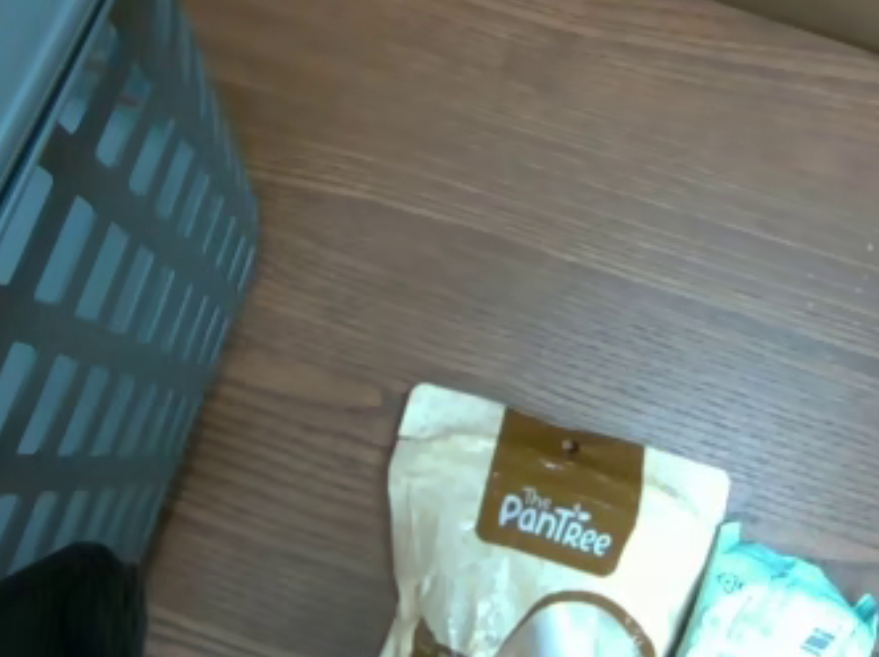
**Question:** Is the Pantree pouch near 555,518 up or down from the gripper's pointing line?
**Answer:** down

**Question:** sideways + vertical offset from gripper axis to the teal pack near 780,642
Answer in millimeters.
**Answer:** right: 103 / down: 229

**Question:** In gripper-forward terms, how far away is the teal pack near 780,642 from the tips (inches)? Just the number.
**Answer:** 7.8

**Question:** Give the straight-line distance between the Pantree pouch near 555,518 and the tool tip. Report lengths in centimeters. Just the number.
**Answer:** 28.0

